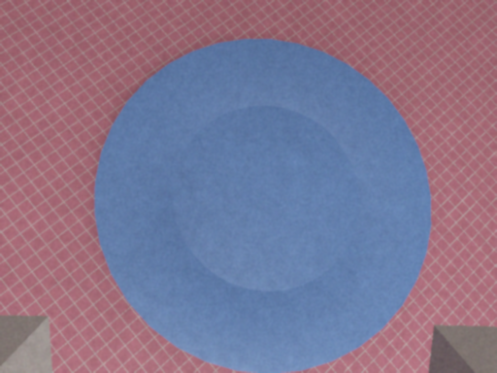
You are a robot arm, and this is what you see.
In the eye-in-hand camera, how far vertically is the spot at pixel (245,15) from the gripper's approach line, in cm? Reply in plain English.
Looking through the wrist camera, the vertical separation between the gripper's forward line and the spot at pixel (245,15) is 13 cm up.
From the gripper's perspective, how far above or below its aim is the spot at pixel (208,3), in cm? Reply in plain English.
In the eye-in-hand camera, the up/down gap between the gripper's aim and the spot at pixel (208,3) is 14 cm up.
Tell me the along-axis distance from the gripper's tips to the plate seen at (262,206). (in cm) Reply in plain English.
The axial distance from the jaws to the plate seen at (262,206) is 22 cm.
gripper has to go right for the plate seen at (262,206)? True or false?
True
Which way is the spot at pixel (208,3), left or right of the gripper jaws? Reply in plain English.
Relative to my fingers, the spot at pixel (208,3) is on my left.
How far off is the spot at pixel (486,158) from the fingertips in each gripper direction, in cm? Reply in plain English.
I can touch the spot at pixel (486,158) with my fingertips by moving 20 cm right, 1 cm up and 27 cm forward.
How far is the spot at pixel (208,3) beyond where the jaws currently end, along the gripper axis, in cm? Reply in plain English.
The approach depth from the fingertips to the spot at pixel (208,3) is about 30 cm.
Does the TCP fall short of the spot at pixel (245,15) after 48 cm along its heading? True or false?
False
